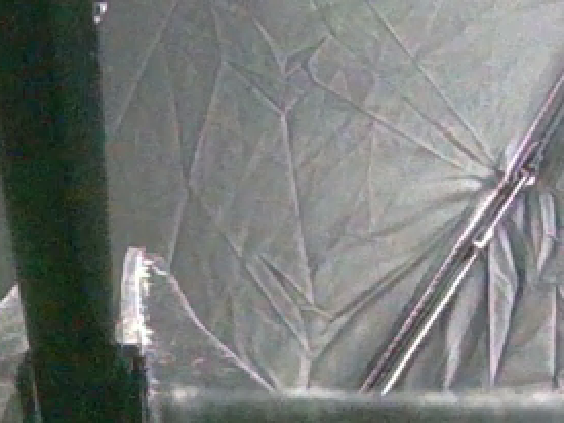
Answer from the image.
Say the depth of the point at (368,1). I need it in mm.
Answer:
377 millimeters.
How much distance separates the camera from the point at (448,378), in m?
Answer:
0.335 meters.
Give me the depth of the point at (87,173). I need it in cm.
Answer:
7.1 centimeters.
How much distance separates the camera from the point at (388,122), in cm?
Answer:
36.6 centimeters.
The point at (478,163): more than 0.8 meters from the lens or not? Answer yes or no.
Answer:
No.
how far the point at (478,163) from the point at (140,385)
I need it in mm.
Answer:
290 millimeters.
